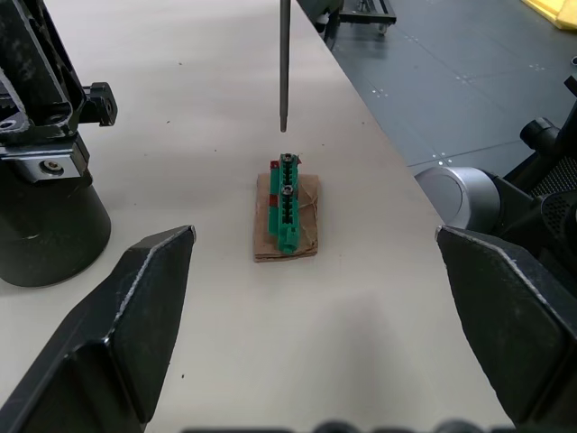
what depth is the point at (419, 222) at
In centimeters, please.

16.2 cm

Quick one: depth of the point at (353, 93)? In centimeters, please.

23.4 cm

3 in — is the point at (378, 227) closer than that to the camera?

no

